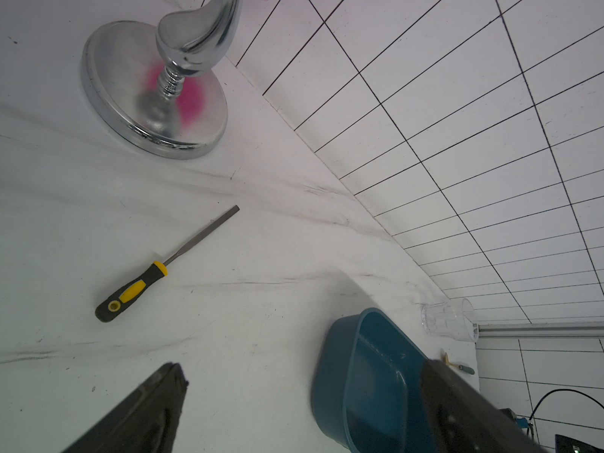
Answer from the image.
- Depth-wise, the surface at (505,364) or the surface at (301,225): which comes first?
- The surface at (301,225)
- camera to the surface at (190,137) distance pls
In mm, please.
- 290mm
- Please tell me the depth of the surface at (147,60) as seen from the camera. In mm, please.
- 277mm
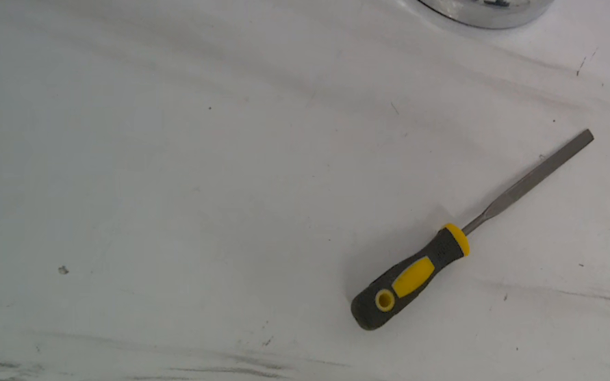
- Depth-wise, the surface at (77,369) or the surface at (445,289): which comes first?
- The surface at (77,369)
- camera to the surface at (376,314) distance pls
In mm, please.
- 182mm
- Please tell me the depth of the surface at (130,180) as seen from the camera. In mm, please.
- 194mm
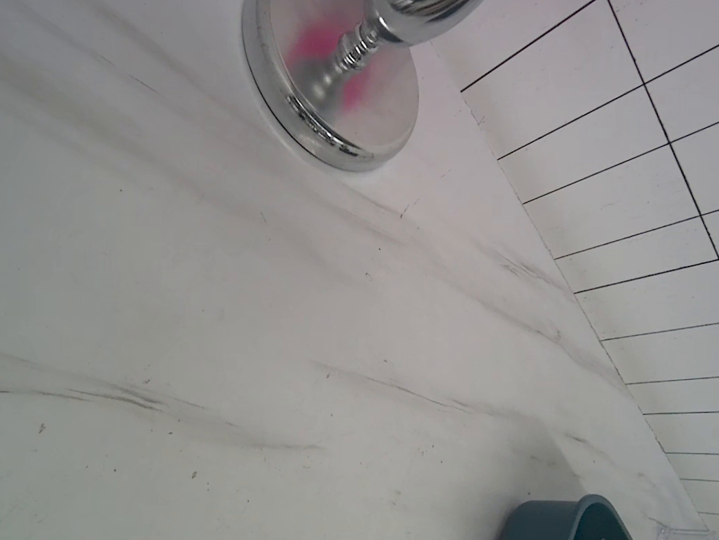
- Depth-wise, the surface at (62,310) or the surface at (552,335): which comes first?
- The surface at (62,310)
- camera to the surface at (504,519) distance pls
In mm, please.
- 396mm
- Please tell me the depth of the surface at (275,223) as seen from the camera. In mm, please.
- 301mm
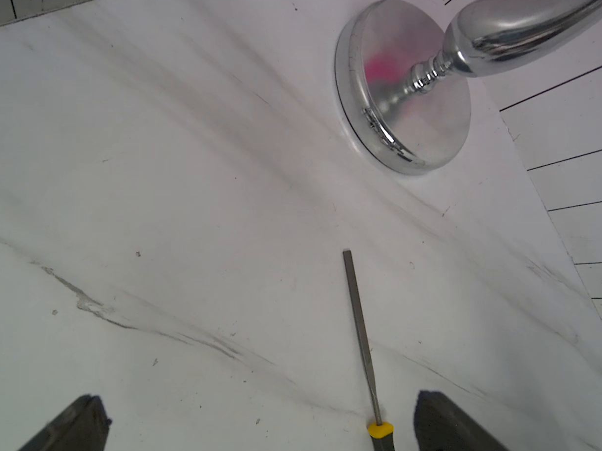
- Depth-wise, the surface at (504,190) or the surface at (268,211): which comes first?
- The surface at (268,211)
- camera to the surface at (392,422) distance pls
In mm, please.
- 268mm
- Please tell me the depth of the surface at (360,164) as seen from the camera. In mm, please.
- 288mm
